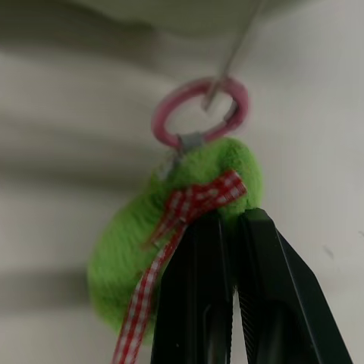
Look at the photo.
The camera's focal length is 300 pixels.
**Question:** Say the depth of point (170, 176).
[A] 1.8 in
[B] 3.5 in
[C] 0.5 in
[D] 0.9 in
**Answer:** B

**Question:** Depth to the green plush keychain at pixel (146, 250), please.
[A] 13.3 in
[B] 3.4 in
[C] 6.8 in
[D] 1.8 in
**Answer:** B

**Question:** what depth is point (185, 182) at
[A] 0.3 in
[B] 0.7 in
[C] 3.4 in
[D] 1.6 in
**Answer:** C

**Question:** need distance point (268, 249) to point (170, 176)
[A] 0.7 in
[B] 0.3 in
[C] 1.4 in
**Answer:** C

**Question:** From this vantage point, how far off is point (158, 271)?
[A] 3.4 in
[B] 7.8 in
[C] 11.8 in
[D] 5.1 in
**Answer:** A

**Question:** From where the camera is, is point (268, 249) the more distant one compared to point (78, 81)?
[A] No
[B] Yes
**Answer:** A

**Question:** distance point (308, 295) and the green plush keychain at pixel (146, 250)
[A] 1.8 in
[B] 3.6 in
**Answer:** A

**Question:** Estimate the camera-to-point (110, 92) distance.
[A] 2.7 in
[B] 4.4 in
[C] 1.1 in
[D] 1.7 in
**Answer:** B

